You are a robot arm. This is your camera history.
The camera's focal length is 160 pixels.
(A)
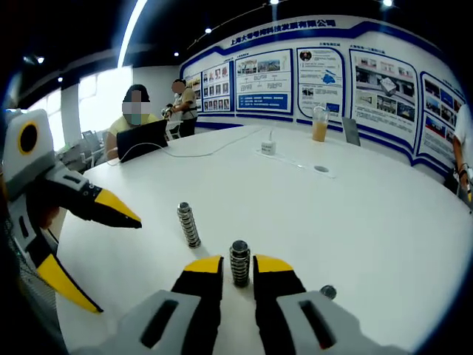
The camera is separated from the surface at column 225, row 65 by 2.48m.
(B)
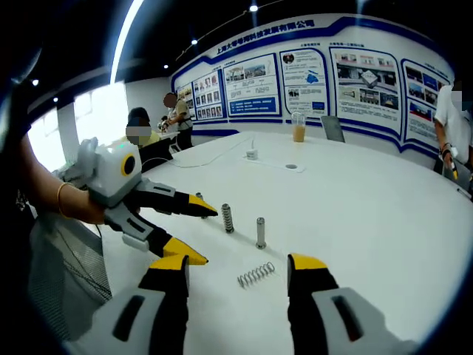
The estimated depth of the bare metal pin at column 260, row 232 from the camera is 0.22m.
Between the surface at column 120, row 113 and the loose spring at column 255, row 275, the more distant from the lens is the surface at column 120, row 113.
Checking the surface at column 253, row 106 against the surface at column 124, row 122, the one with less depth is the surface at column 253, row 106.
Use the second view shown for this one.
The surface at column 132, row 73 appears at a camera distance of 2.92m.
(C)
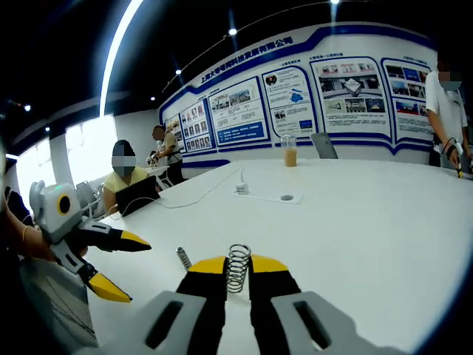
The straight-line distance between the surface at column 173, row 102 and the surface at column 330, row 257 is 4.45m.
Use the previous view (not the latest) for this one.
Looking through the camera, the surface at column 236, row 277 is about 0.19m away.
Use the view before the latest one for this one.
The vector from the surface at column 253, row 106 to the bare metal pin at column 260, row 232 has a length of 2.66m.
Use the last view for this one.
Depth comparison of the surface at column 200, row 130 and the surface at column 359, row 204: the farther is the surface at column 200, row 130.
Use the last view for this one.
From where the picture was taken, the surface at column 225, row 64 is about 2.20m away.
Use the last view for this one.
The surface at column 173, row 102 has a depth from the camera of 3.51m.
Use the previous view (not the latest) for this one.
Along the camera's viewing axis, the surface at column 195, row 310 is 0.14m out.
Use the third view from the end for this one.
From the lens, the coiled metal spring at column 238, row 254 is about 0.10m away.
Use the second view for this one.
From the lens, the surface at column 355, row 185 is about 0.37m away.
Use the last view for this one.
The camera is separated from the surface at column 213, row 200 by 0.56m.
